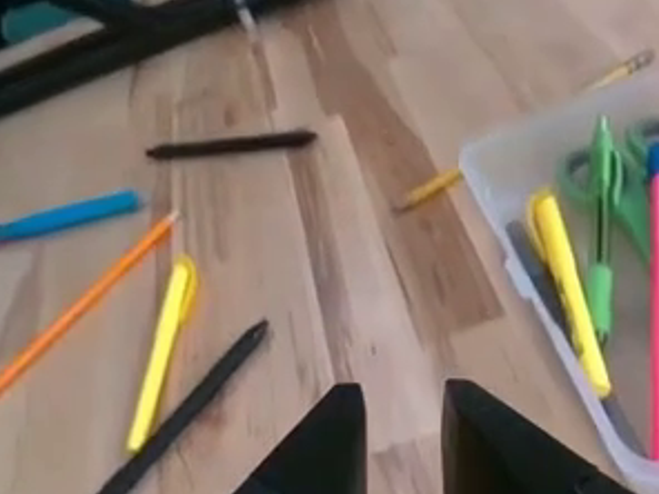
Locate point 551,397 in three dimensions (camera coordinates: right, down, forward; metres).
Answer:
(0.094, 0.064, 0.303)

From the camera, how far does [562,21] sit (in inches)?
20.31

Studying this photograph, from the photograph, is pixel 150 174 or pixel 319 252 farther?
pixel 150 174

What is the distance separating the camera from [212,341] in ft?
1.295

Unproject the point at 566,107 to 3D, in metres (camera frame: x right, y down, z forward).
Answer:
(0.126, -0.073, 0.386)

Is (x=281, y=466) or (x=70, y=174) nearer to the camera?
(x=281, y=466)

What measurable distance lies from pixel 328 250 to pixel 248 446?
0.130m

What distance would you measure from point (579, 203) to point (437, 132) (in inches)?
5.03

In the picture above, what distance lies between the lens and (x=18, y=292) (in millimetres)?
489

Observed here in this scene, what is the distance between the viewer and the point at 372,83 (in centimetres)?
53.7

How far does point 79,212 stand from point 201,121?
12.3 centimetres

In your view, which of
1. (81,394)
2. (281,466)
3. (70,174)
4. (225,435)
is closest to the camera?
(281,466)

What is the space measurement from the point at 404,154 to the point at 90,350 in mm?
227

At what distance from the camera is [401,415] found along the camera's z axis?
0.321 metres

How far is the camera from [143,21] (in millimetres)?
696

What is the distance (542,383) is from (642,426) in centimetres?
4.5

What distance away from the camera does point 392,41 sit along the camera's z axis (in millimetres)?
574

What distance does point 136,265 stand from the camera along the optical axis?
1.535 feet

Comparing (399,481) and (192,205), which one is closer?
(399,481)

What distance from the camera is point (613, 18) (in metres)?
0.497

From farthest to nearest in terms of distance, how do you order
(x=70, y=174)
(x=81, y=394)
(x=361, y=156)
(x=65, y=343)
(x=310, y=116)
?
(x=70, y=174) > (x=310, y=116) > (x=361, y=156) > (x=65, y=343) > (x=81, y=394)

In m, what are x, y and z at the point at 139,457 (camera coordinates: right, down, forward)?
(-0.092, 0.102, 0.343)

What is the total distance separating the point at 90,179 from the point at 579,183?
1.231 ft
